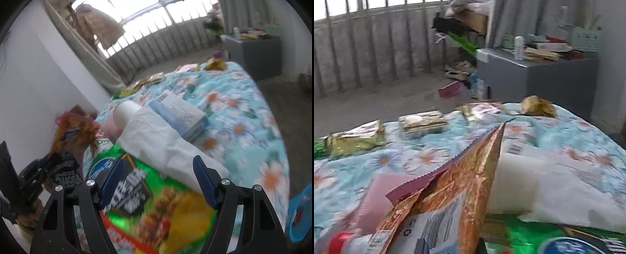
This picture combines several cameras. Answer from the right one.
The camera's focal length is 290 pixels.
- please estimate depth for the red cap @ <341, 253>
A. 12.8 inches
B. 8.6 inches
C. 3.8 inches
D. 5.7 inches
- B. 8.6 inches
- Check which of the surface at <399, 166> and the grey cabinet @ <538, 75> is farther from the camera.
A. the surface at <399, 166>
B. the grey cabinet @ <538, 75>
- B. the grey cabinet @ <538, 75>
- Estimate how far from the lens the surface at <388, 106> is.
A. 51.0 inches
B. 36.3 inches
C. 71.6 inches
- C. 71.6 inches
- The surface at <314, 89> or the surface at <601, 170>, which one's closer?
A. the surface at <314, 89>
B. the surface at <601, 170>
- B. the surface at <601, 170>
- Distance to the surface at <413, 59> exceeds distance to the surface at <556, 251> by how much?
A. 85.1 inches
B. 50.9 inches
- A. 85.1 inches
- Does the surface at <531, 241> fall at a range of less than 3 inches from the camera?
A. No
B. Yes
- A. No
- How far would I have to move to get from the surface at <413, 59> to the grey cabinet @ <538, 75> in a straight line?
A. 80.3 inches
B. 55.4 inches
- B. 55.4 inches
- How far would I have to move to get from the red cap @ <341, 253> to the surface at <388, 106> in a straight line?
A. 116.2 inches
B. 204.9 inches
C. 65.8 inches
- C. 65.8 inches
